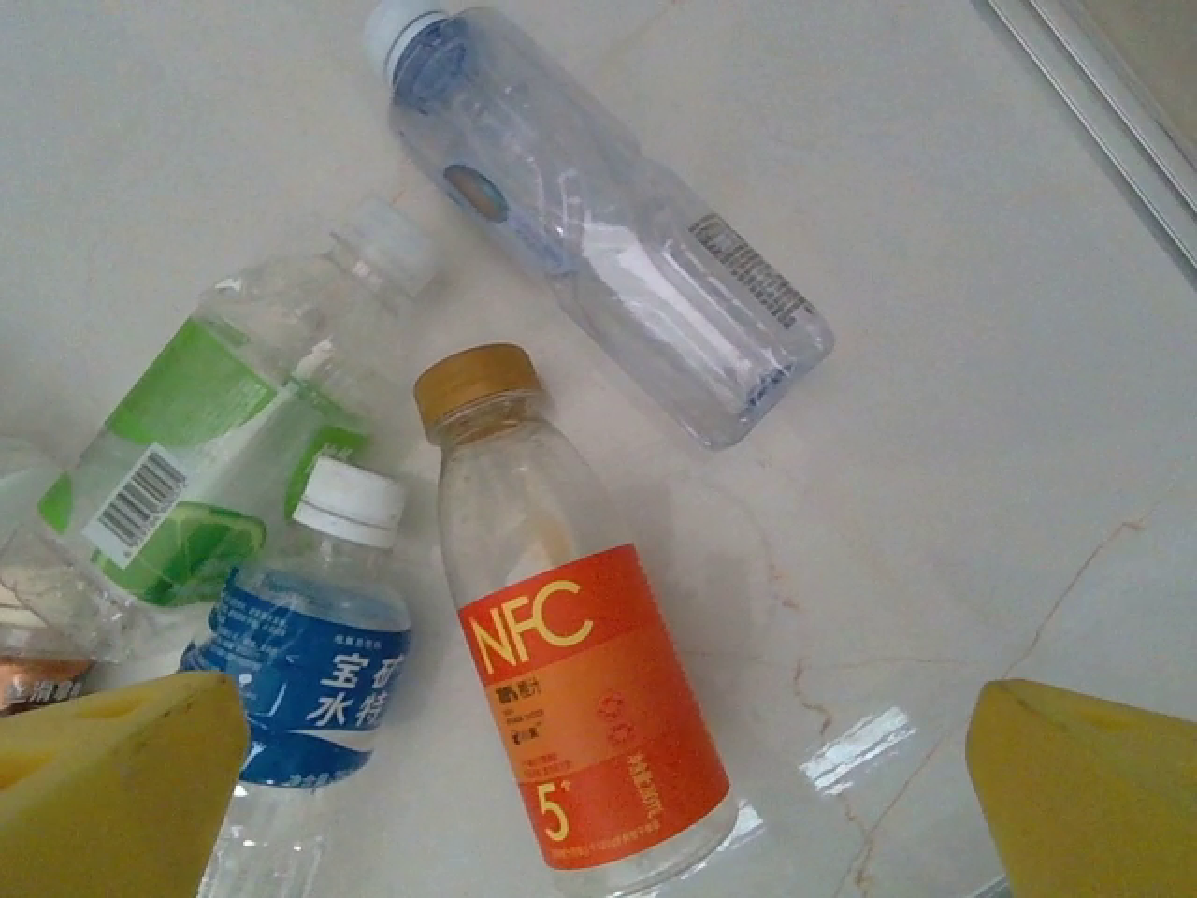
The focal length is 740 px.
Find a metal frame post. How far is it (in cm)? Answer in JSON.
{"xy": [1104, 96], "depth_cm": 26.8}
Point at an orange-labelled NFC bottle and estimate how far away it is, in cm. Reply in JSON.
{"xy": [582, 702], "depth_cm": 19.3}
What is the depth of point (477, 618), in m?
0.206
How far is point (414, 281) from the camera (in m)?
0.236
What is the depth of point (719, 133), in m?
0.269
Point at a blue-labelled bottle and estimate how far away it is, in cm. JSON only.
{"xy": [309, 663], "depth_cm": 19.8}
